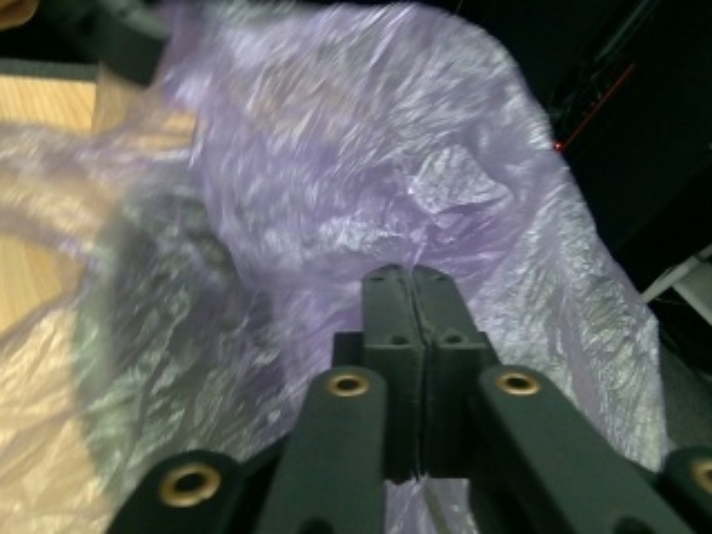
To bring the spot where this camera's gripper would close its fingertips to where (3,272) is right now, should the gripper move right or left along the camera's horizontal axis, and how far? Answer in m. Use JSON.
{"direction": "left", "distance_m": 0.248}

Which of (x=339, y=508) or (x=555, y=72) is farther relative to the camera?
(x=555, y=72)

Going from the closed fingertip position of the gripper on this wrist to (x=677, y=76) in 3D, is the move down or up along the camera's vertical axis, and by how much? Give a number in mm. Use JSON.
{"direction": "up", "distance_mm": 627}

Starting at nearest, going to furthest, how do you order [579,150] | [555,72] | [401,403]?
[401,403], [555,72], [579,150]

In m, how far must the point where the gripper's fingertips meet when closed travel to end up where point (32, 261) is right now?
0.33

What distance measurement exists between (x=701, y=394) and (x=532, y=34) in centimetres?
144.1

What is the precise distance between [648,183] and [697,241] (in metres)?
0.32

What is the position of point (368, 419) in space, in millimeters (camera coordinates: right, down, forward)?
(2, 19, 62)

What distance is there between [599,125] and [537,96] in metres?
0.47

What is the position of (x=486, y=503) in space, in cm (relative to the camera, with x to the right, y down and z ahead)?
(1.9, 3.5, 7.1)

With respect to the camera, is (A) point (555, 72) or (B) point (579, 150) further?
(B) point (579, 150)

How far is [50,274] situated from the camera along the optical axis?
0.34 m

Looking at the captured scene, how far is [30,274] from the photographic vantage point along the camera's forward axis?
0.33 m

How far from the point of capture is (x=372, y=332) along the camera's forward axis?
0.275 ft

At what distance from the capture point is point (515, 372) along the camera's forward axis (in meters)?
0.07

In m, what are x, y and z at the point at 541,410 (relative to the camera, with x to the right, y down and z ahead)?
(0.024, 0.019, 0.063)

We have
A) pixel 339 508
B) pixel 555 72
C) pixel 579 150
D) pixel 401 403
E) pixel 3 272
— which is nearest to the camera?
pixel 339 508

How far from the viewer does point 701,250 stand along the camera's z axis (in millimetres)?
1625

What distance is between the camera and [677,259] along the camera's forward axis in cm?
173.3

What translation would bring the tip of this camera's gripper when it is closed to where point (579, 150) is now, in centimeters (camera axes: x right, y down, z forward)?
(88.3, -47.4, 180.4)

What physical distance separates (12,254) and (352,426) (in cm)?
36.7

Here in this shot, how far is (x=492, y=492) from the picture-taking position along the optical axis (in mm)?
69

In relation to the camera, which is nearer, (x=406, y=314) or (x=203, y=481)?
(x=203, y=481)

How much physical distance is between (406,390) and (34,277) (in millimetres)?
344

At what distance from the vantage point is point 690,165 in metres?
1.44

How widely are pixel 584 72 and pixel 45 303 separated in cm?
200.7

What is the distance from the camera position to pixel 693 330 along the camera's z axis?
6.134 feet
